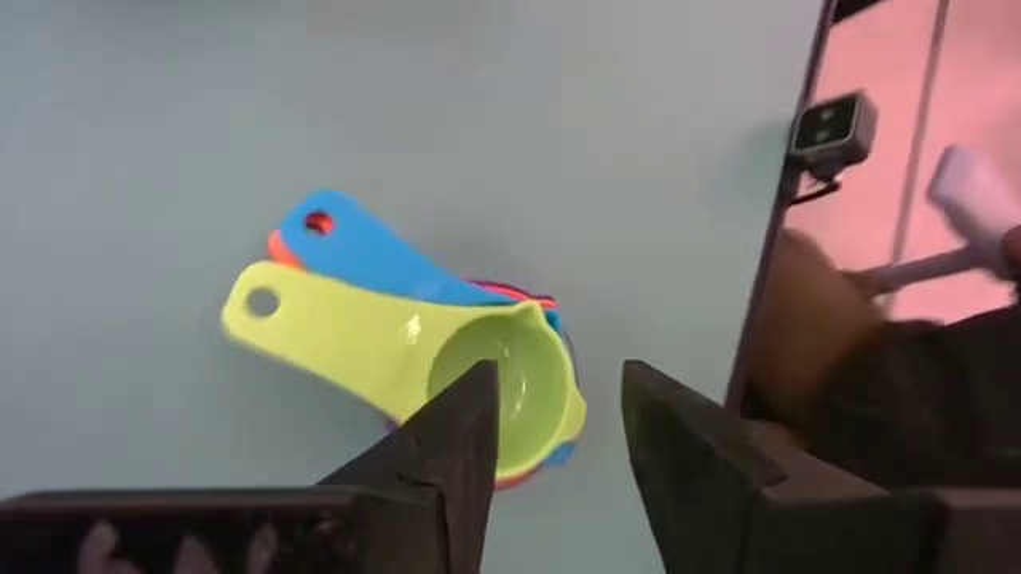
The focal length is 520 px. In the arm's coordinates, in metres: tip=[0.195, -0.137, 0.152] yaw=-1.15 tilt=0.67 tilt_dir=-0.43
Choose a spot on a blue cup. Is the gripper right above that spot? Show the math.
Blue cup: at (345, 236)
Where the gripper would land: (423, 363)
Gap right in the image: about -0.025 m
Gap up in the image: about 0.045 m
Image right, in the arm's axes = (cos(yaw), sin(yaw)) = (cos(-1.15), sin(-1.15)) = (0.408, -0.913)
Image up, in the arm's axes = (-sin(yaw), cos(yaw)) = (0.913, 0.408)
Move = gap right * image right + gap up * image up = -0.025 * (0.408, -0.913) + 0.045 * (0.913, 0.408) = (0.031, 0.041) m
Goal = tip + move = (0.195, -0.137) + (0.031, 0.041) = (0.226, -0.096) m
Distance to move = sqrt(0.031^2 + 0.041^2) = 0.051 m
Lined up (within 0.02 m)? 0.051 >= 0.02, so no
